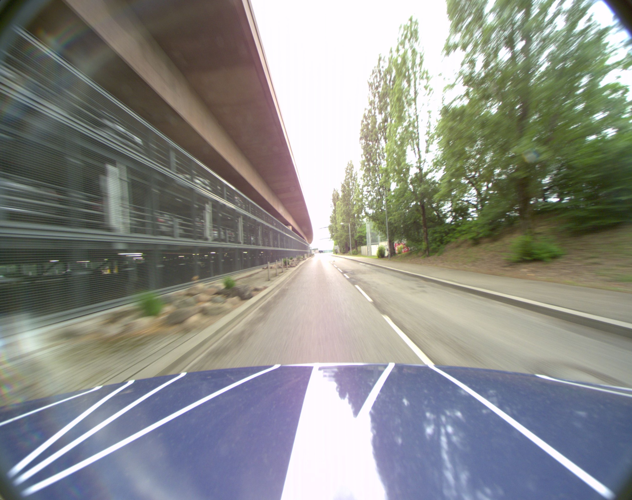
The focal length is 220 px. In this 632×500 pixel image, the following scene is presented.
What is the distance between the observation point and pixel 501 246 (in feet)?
46.7

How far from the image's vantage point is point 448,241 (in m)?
18.8

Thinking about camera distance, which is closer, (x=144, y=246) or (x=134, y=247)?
(x=134, y=247)

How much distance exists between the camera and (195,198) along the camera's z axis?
10925 millimetres

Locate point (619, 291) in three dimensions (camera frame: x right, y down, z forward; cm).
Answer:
(904, 117, 663)

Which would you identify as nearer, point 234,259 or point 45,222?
point 45,222

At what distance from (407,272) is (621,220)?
9074mm

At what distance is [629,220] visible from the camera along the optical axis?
940 centimetres

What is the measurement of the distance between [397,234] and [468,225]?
933 centimetres

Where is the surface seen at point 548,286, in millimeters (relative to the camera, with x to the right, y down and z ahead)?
(8004, 1191, 7663)

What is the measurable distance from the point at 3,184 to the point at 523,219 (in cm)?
1733

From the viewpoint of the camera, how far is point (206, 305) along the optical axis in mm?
6691

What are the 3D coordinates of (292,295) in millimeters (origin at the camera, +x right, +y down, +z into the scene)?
(-931, 1628, 8536)

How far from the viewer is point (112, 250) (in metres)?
6.00

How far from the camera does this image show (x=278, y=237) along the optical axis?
97.7 feet

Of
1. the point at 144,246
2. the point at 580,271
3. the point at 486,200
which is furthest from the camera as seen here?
the point at 486,200

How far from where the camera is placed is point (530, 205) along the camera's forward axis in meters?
10.4

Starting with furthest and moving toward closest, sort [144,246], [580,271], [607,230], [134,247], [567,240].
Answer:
[567,240], [607,230], [580,271], [144,246], [134,247]

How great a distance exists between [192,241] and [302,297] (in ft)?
19.3

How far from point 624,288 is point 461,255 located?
33.8ft

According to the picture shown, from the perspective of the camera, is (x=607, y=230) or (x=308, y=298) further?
(x=607, y=230)

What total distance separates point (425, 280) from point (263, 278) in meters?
8.68

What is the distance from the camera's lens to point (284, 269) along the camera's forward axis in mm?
18131
